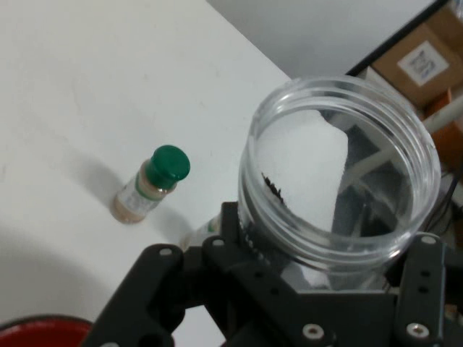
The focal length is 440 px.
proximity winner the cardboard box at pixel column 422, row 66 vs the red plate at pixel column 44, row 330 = the red plate
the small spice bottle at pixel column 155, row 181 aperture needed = 3 cm
